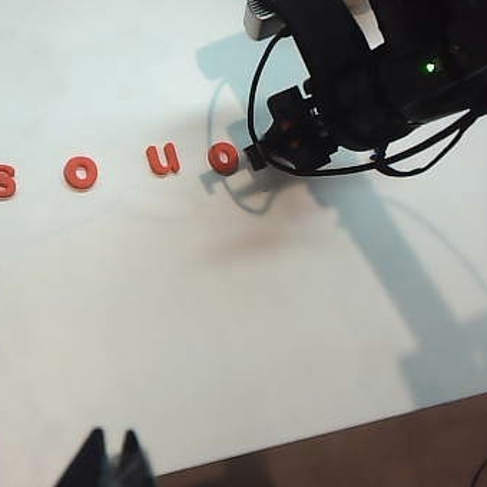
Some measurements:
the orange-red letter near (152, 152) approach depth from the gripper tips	39.1 cm
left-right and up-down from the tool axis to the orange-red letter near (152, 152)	1.2 cm to the left; 13.6 cm down
